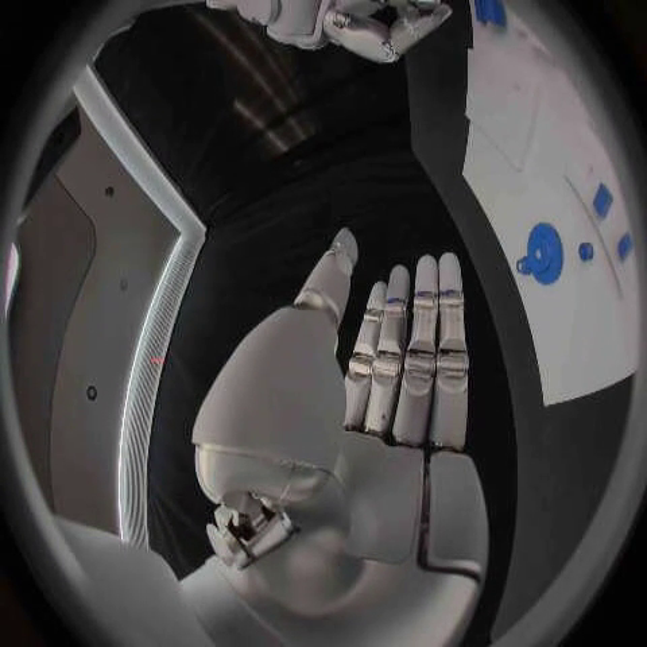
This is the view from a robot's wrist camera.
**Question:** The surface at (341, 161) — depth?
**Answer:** That's 1055 mm.

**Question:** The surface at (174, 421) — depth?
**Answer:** That's 923 mm.

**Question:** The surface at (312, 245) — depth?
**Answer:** That's 917 mm.

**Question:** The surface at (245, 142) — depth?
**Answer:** That's 930 mm.

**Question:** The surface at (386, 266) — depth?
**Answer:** That's 739 mm.

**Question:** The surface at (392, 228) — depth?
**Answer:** That's 784 mm.

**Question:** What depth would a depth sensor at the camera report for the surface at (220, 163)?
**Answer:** It's roughly 1027 mm from the lens.

